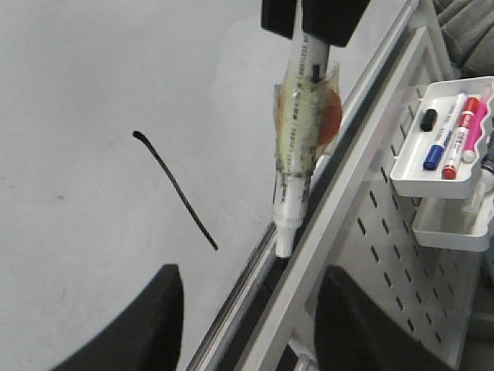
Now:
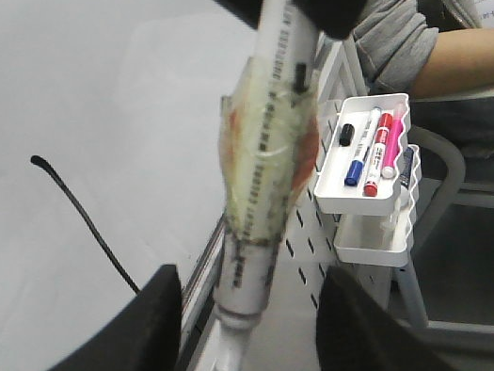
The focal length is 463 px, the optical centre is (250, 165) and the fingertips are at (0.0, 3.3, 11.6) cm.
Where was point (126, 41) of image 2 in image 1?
[215, 39]
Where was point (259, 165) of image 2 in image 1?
[293, 128]
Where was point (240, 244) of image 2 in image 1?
[284, 176]
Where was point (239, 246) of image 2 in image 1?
[284, 177]
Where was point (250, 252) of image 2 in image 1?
[290, 181]
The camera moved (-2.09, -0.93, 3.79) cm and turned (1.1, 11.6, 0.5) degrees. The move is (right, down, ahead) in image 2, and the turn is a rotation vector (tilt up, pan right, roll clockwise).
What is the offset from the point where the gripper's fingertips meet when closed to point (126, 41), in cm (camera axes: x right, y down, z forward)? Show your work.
Same point in image 1: (215, 39)
Lens distortion: small
Without the rotation = (215, 39) rotated by (-1.1, -11.6, -0.5) degrees = (117, 45)
Disparity in x = 117 - 126 = -9 px, too small to triangulate
Depth ≈ 26.2 cm
Right of the camera = (x - centre x) · depth / focal length = (126 - 250) · 26.2 / 463 = -7.0 cm
Down from the camera = (y - centre y) · depth / focal length = (41 - 165) · 26.2 / 463 = -7.0 cm
From the fingertips = (right, down, depth) - fingertips = (-7.0, -7.0, 26.2) - (0.0, 3.3, 11.6) = (-7.0, -10.3, 14.6) cm
Is that point where the fingertips would close? no
